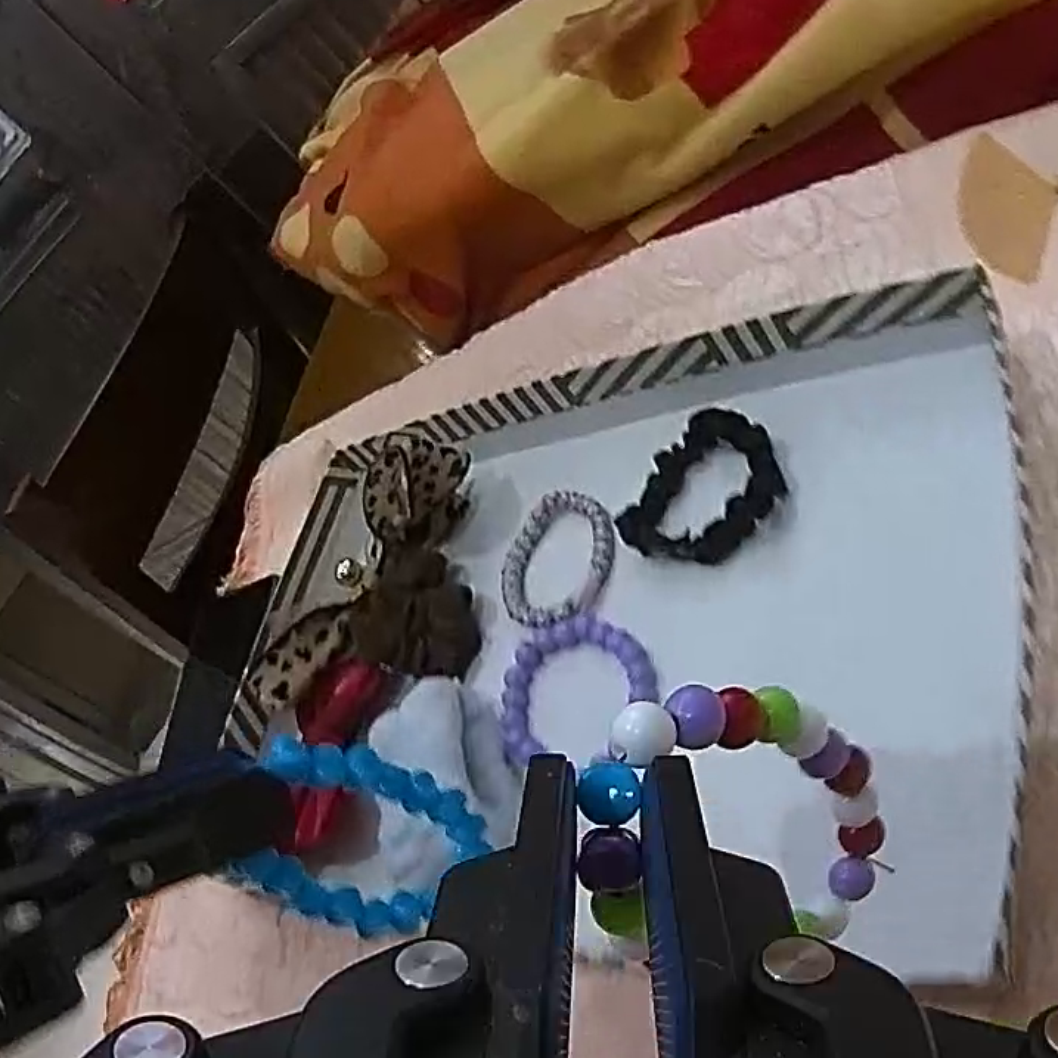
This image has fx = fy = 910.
Input: Would tapping the black scrunchie from the right move it closer to the middle of the image?
Output: Yes.
Input: If the black scrunchie were shoved to the left across the picture, would it head toward the edge or the middle?
Output: The middle.
